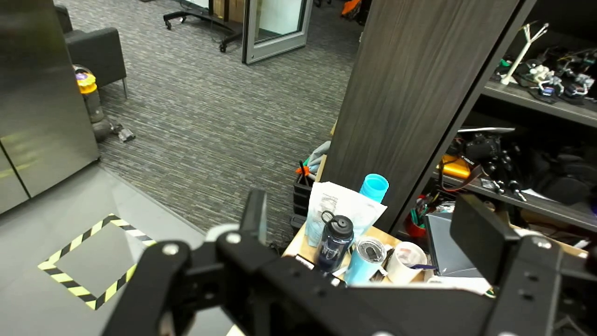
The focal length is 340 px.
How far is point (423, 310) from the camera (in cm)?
8.6
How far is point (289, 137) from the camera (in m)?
3.136
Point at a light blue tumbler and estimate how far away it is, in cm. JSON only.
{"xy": [374, 188], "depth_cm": 117.2}
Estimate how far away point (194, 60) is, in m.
3.936
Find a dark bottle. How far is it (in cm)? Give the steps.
Pixel: (336, 236)
Opposite edges: (321, 239), (348, 248)
Apparent size = √((348 − 321)² + (248 − 239)²) = 28 px
Real size ≈ 8.5 cm
Depth = focal length × real size ÷ apparent size = 340 × 8.5 ÷ 28 = 103.2 cm
